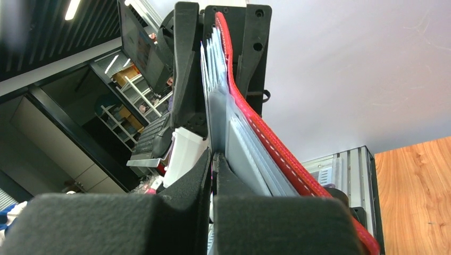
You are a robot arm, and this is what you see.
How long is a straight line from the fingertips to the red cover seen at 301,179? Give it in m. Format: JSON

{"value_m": 0.076}

